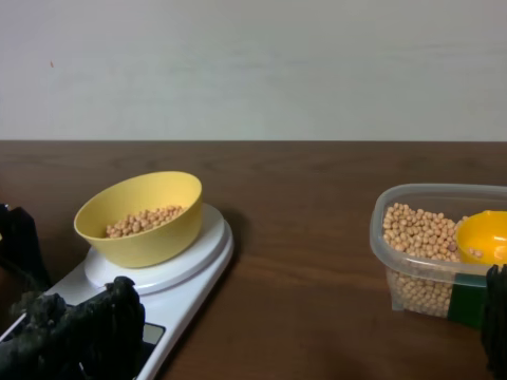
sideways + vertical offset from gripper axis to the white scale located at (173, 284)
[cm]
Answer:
Left by 12.0 cm, down by 13.7 cm.
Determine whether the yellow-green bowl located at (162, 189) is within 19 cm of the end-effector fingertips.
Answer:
No.
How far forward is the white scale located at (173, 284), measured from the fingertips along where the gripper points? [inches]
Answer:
6.8 in.
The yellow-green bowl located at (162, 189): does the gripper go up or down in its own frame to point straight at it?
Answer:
Down.
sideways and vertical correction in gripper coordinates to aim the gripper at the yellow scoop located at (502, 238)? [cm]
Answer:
Right by 16.6 cm, down by 8.8 cm.
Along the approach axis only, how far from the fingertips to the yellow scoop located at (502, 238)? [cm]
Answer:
17.6 cm.
